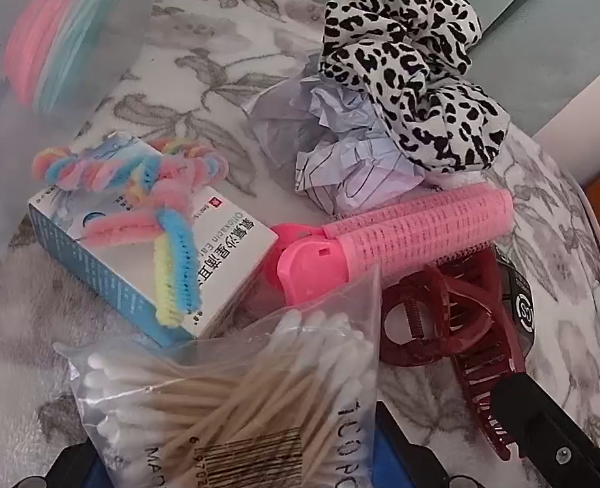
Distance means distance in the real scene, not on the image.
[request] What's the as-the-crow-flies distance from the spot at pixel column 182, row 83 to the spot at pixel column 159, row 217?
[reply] It comes to 0.106 m.
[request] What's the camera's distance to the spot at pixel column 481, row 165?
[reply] Estimated at 0.131 m.
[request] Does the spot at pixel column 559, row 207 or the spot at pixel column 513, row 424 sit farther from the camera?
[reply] I think the spot at pixel column 559, row 207.
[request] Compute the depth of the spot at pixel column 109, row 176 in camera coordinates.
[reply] It's about 0.111 m away.
